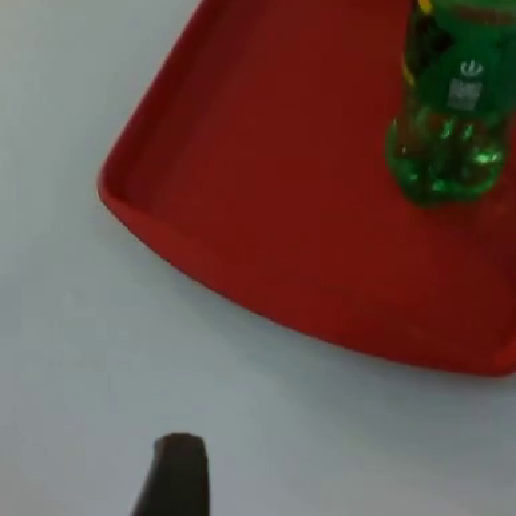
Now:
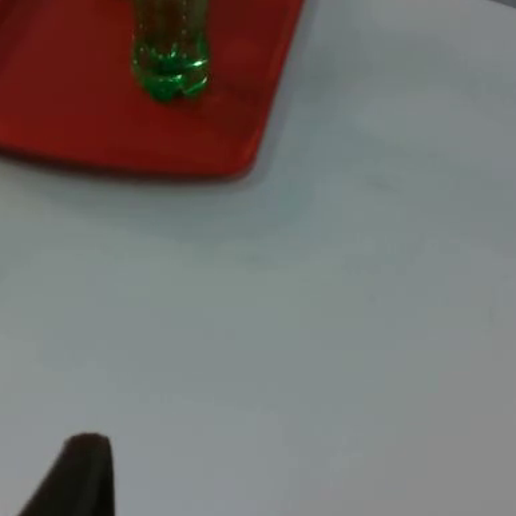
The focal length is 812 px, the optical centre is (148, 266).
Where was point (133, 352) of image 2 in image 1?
out of view
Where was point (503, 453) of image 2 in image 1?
out of view
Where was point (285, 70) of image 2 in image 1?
out of view
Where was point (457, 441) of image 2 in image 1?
out of view
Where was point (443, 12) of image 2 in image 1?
out of view
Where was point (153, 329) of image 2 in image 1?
out of view
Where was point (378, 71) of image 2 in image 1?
out of view
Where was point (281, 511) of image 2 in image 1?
out of view
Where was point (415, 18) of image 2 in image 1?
out of view
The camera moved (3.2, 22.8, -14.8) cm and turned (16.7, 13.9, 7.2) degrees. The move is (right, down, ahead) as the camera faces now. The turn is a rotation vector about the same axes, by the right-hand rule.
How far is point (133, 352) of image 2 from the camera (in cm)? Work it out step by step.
In image 1: out of view, so can't triangulate
Estimated depth ≈ 47.1 cm
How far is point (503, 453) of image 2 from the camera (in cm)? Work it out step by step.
In image 1: out of view, so can't triangulate
Estimated depth ≈ 42.0 cm
